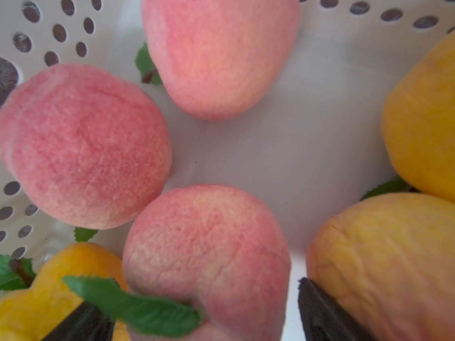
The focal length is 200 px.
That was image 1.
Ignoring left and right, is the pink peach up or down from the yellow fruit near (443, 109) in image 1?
up
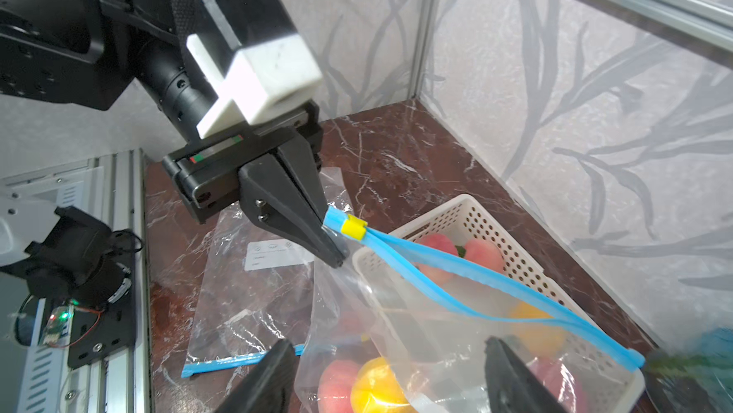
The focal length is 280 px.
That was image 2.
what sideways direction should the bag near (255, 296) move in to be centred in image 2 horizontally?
right
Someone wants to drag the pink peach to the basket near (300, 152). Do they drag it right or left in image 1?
right
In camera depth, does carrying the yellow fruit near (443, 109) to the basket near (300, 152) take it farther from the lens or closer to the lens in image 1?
farther
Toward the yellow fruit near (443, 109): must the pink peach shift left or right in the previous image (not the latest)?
right
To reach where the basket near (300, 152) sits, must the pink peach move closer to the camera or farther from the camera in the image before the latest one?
farther
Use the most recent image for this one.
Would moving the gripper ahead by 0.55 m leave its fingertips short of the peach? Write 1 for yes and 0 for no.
0
